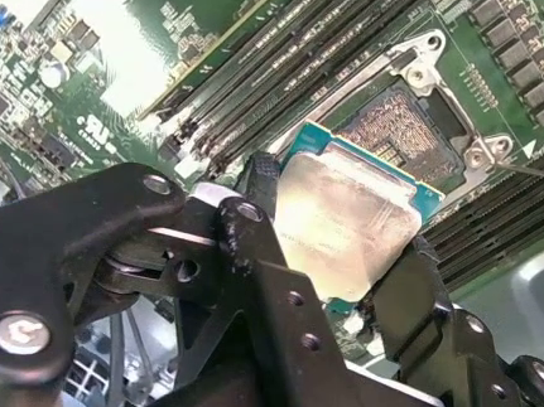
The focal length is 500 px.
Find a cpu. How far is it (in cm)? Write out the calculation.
Position in the image: (346, 221)
Edge pixels: (278, 187), (398, 255)
Span in the image = √((398 − 278)² + (255 − 187)²) = 138 px
True span ≈ 4.1 cm
Distance from the camera = focal length × true span ÷ span in the image = 500 × 4.1 ÷ 138 = 14.9 cm
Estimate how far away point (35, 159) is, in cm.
23.0
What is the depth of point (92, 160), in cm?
23.1
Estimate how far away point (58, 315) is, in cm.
6.5
